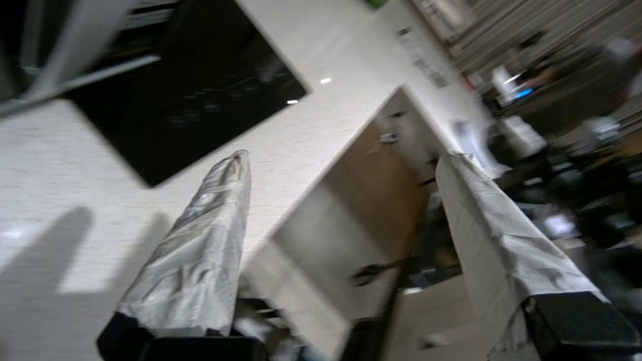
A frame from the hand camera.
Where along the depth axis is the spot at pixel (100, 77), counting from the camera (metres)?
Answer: approximately 0.267 meters
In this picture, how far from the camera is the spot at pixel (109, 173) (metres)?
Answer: approximately 0.264 meters
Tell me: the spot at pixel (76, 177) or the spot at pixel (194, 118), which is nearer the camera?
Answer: the spot at pixel (76, 177)
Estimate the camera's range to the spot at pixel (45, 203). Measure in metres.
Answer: approximately 0.226 meters
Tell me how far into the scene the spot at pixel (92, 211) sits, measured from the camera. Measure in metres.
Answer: approximately 0.243 meters
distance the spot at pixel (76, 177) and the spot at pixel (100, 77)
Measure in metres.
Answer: approximately 0.079 meters
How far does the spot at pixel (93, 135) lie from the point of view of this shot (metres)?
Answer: approximately 0.269 meters
